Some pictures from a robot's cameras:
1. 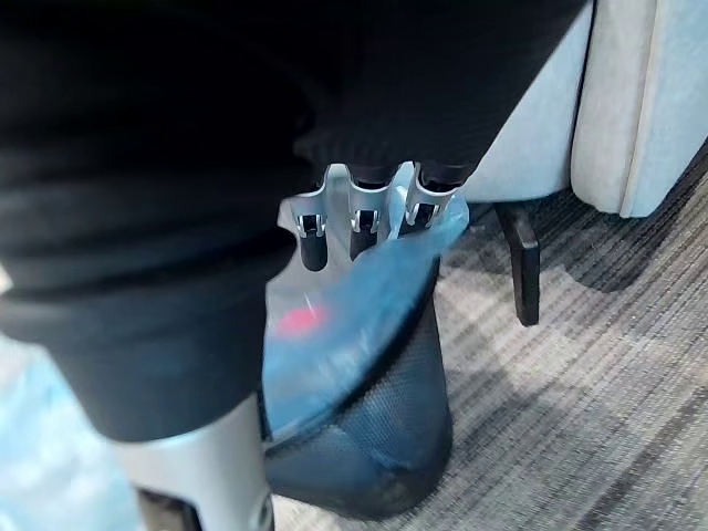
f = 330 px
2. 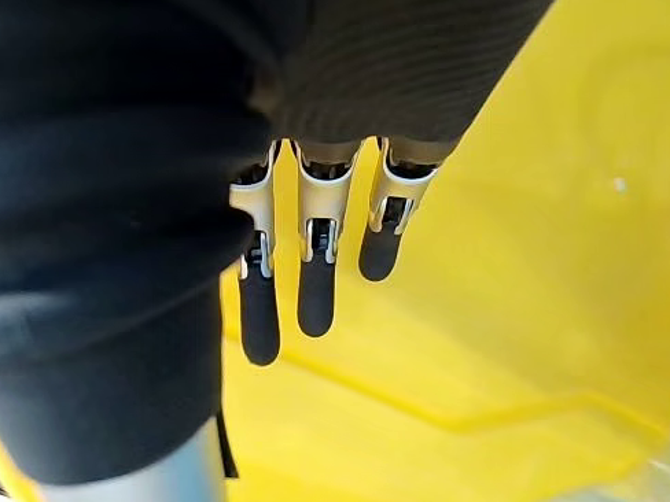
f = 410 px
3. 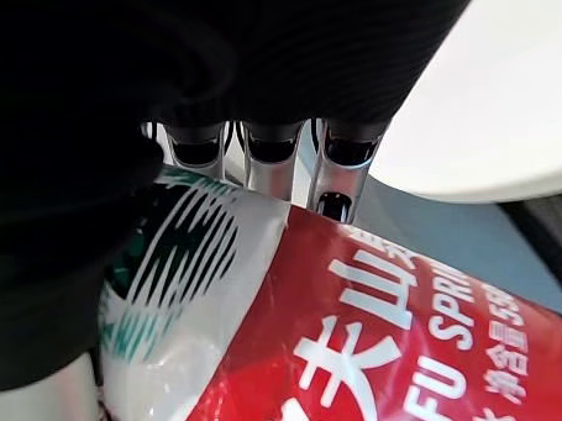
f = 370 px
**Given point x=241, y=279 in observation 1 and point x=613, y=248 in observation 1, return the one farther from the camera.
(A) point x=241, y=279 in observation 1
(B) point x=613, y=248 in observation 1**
(B) point x=613, y=248 in observation 1

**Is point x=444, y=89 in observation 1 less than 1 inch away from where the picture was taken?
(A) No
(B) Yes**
(A) No

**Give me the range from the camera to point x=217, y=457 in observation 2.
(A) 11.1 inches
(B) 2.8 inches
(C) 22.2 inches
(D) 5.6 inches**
(B) 2.8 inches

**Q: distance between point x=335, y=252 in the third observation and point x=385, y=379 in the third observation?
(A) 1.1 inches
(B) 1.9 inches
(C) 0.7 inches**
(A) 1.1 inches

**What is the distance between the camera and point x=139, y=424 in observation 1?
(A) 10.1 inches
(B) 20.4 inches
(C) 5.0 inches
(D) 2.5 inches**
(D) 2.5 inches

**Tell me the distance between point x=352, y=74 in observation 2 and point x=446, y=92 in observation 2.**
0.7 inches

